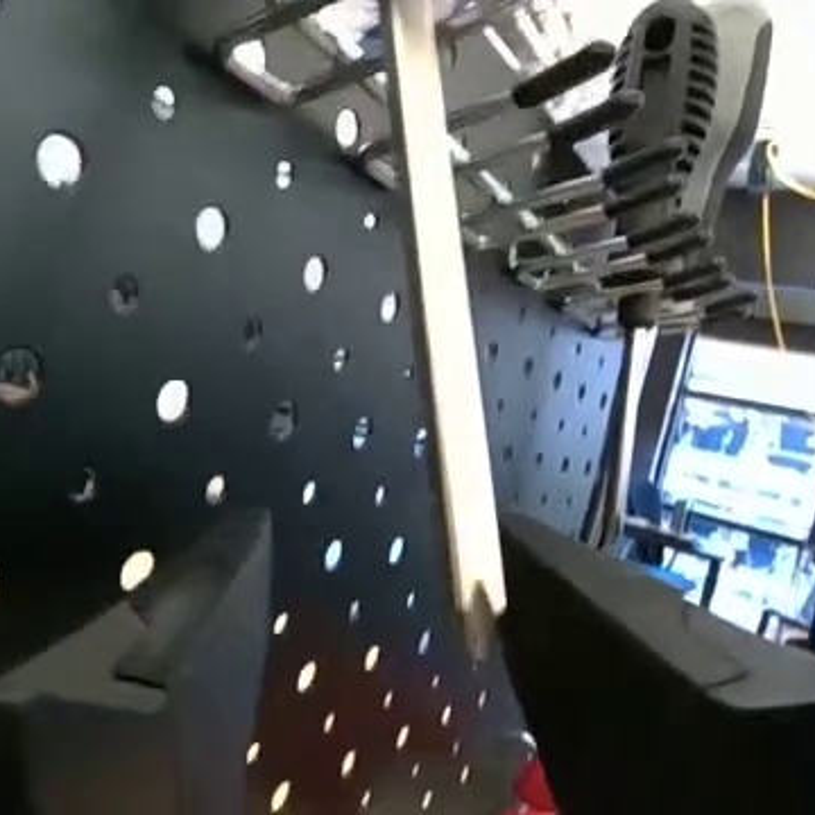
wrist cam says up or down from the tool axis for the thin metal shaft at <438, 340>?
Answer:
up
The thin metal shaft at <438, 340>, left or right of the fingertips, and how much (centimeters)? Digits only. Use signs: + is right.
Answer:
0.6
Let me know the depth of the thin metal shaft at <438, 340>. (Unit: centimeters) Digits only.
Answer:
9.2
